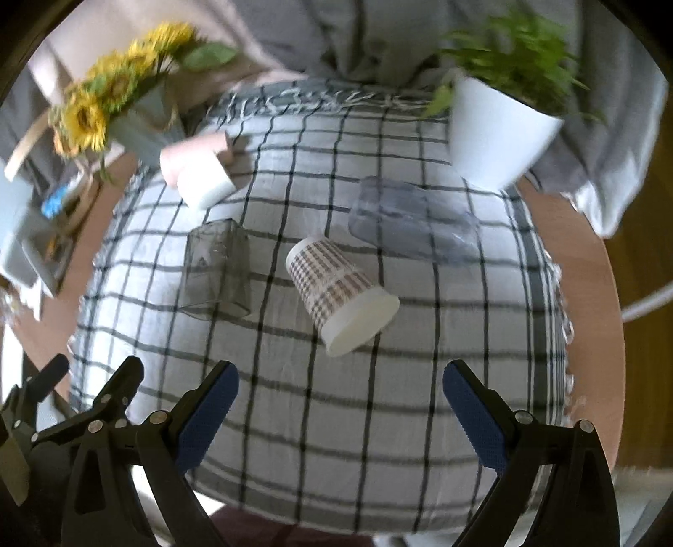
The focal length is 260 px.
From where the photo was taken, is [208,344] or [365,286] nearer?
[365,286]

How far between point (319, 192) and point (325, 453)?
291mm

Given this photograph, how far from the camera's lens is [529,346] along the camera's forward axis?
0.224 meters

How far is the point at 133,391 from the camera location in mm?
107

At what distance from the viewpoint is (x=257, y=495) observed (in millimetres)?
189

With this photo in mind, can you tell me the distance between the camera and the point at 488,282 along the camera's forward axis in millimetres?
254

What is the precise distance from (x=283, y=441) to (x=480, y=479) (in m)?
0.204

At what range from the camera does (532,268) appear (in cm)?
25.3

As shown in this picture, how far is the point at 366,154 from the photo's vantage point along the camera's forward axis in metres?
0.329

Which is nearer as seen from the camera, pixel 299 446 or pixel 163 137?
pixel 299 446

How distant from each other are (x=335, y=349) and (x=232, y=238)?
0.143 metres

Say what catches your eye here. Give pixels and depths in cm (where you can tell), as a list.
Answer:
- white plant pot (496, 139): 21.5 cm
- smoky transparent square tumbler (219, 273)
- grey-and-black checked tablecloth (337, 442): 20.9 cm

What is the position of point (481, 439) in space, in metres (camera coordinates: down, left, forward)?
(0.052, -0.049, 0.069)

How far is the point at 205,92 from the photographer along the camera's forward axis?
1.133 feet

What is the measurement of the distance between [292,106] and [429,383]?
0.469 m

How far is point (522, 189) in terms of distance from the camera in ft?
1.004

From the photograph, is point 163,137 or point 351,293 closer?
point 351,293

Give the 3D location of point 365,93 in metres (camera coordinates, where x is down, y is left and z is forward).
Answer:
(-0.333, -0.043, 0.348)
